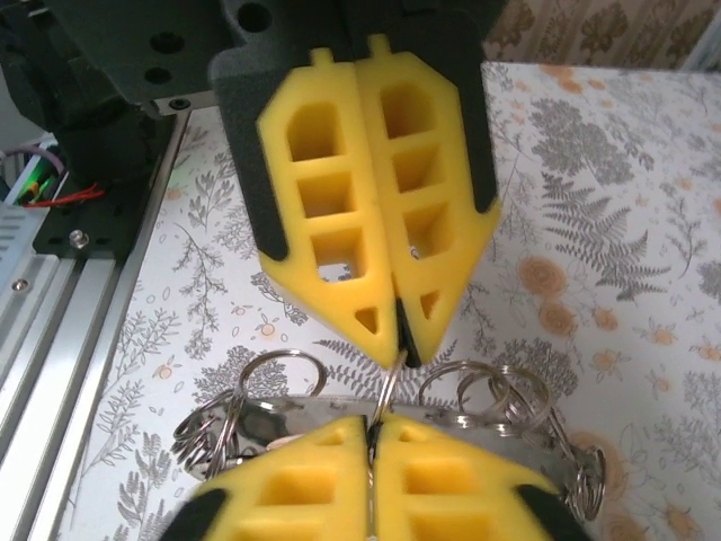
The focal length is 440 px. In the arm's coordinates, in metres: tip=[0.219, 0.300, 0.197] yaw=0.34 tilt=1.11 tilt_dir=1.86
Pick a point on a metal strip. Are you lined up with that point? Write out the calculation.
Metal strip: at (49, 517)
Going straight down, the gripper lands: below the picture
Gap right in the picture ~ -0.153 m
Gap up in the picture ~ 0.013 m
Picture right, in the arm's axes = (cos(yaw), sin(yaw)) = (cos(0.34), sin(0.34)) = (0.943, 0.333)
Picture up, in the arm's axes = (-sin(yaw), cos(yaw)) = (-0.333, 0.943)
Move = gap right * picture right + gap up * picture up = -0.153 * (0.943, 0.333) + 0.013 * (-0.333, 0.943) = (-0.149, -0.039) m
Goal = tip + move = (0.219, 0.300) + (-0.149, -0.039) = (0.070, 0.261) m
Distance to move = sqrt((-0.149)**2 + (-0.039)**2) = 0.154 m
Lined up (within 0.02 m)? 0.154 >= 0.02, so no
